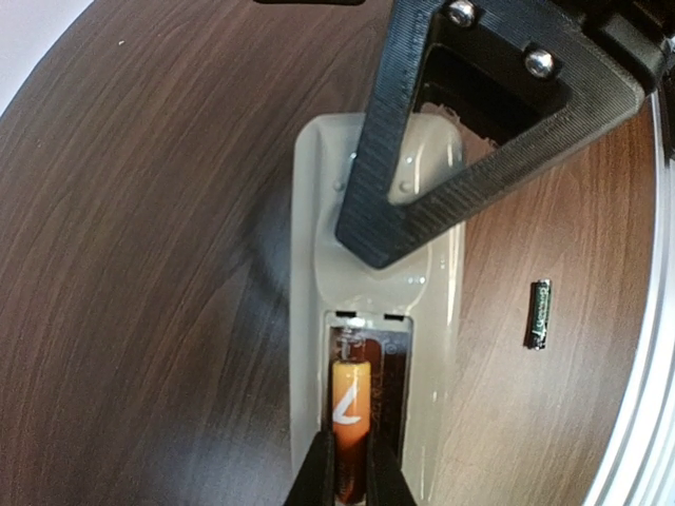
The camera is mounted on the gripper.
Q1. Tell me the distance from the viewpoint to pixel (169, 290).
A1. It's about 21 centimeters away.

Q2. From the camera, how far is pixel (642, 153)?
A2. 22 centimeters or so.

Q3. What depth would a depth sensor at the camera report for pixel (437, 287)?
A3. Roughly 9 centimeters.

Q4. Work out how far pixel (117, 445) is from pixel (509, 305).
A4. Roughly 28 centimeters in a straight line.

